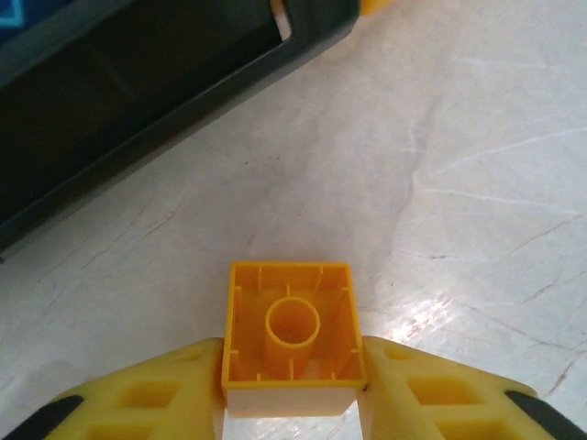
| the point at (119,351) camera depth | 10.3 cm. |
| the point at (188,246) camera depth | 10.1 cm. |
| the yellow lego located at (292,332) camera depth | 9.4 cm. |
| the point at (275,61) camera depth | 6.6 cm. |
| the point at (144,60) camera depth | 5.7 cm. |
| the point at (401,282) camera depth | 10.8 cm. |
